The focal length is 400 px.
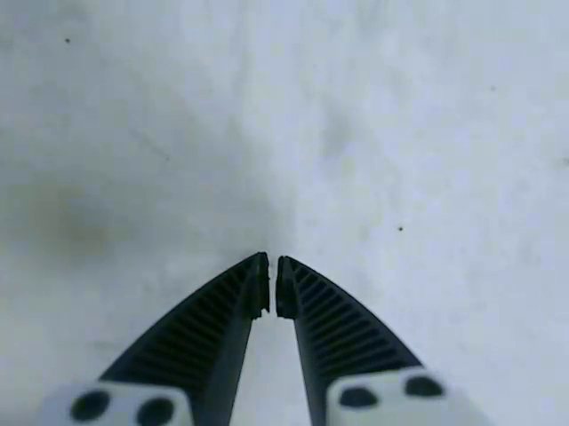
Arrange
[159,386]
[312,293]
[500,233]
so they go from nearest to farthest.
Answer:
[159,386]
[312,293]
[500,233]

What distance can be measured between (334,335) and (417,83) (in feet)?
0.239

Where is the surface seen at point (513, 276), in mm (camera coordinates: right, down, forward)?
(74, 21, 135)

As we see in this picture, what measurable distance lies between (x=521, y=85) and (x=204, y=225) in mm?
103

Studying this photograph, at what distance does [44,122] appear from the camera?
0.394ft

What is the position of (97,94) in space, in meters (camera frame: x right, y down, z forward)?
(-0.057, -0.035, 0.117)

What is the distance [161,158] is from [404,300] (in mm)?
93

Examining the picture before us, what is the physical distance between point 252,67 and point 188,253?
2.49 inches

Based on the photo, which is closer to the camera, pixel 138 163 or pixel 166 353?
pixel 166 353

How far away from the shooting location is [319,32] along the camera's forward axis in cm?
11.0

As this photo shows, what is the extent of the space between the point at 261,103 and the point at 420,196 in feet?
0.185

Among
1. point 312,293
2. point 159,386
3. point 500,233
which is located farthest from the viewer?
point 500,233

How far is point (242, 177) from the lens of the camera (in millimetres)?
125

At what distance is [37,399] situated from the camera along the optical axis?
6.23 inches

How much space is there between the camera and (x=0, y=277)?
0.456ft

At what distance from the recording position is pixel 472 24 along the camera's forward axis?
0.109 metres

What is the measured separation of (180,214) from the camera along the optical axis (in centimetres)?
12.9

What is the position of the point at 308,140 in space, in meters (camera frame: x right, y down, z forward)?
(0.004, -0.022, 0.120)

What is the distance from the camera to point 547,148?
0.393 feet

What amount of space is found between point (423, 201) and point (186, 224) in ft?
0.250

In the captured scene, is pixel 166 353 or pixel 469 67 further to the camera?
pixel 469 67

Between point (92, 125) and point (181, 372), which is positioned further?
point (92, 125)

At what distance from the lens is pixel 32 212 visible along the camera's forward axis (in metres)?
0.130
